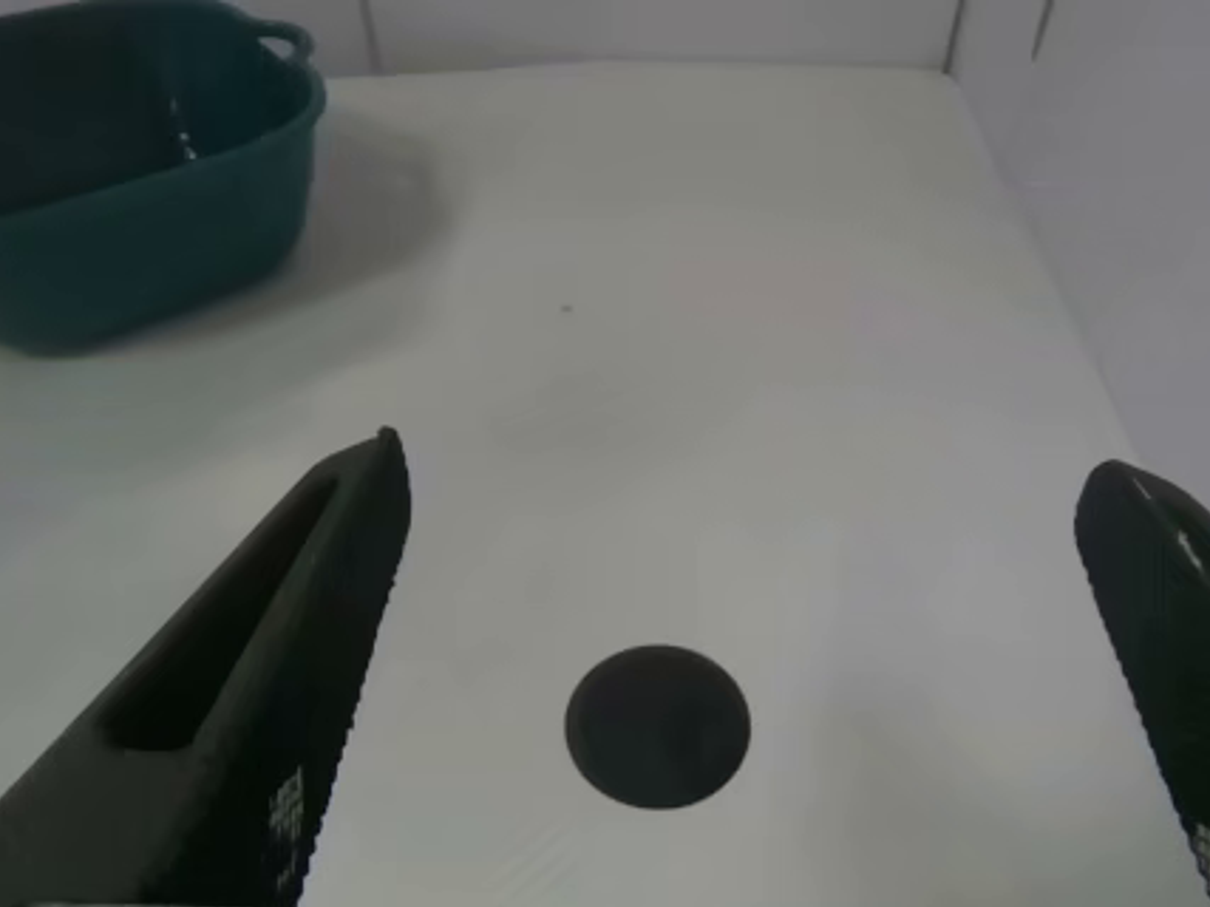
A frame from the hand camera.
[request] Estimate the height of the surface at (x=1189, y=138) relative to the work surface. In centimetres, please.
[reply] 10.1cm
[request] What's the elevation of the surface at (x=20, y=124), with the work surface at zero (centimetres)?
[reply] 4.3cm
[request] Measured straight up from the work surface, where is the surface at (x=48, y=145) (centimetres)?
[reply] 3.1cm
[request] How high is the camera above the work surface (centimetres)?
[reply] 25.4cm
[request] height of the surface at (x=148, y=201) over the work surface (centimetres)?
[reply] 7.3cm
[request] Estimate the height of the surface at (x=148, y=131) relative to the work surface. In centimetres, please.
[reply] 2.6cm
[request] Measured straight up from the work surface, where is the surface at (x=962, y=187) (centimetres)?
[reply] 0.0cm
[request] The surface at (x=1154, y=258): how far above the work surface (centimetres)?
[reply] 5.7cm
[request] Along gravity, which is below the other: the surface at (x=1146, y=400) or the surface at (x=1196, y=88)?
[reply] the surface at (x=1146, y=400)
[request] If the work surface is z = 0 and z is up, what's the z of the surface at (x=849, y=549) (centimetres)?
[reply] 0.0cm
